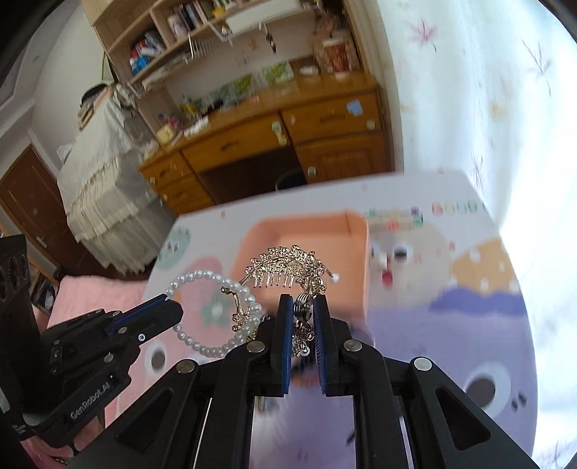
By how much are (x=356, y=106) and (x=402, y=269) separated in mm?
637

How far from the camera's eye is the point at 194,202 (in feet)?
3.892

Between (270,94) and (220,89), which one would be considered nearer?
(270,94)

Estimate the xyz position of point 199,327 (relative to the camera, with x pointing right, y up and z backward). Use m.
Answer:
(-0.148, -0.151, -0.332)

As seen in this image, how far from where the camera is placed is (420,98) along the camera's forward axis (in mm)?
329

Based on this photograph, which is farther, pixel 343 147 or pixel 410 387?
pixel 343 147

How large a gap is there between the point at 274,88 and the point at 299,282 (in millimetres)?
1138

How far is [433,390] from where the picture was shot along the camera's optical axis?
4.5cm

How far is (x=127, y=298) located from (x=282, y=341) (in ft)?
2.791

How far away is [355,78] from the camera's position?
27.75 inches

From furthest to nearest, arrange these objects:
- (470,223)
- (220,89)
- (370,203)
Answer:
(220,89)
(370,203)
(470,223)

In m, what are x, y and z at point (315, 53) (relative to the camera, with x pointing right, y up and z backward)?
(0.115, 0.889, -0.852)

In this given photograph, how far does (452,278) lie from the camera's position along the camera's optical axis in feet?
0.777

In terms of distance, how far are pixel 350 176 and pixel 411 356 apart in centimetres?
81.6

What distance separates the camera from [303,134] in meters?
0.802

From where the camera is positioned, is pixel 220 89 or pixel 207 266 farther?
pixel 220 89

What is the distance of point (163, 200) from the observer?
1205mm

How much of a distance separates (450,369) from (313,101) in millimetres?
807

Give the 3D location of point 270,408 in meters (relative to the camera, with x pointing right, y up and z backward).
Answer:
(-0.025, -0.211, -0.218)

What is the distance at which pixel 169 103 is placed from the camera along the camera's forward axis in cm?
116.7

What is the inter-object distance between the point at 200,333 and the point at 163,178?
1.022m

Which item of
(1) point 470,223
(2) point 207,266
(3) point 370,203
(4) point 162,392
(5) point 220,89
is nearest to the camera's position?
(4) point 162,392

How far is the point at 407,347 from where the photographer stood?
211 millimetres
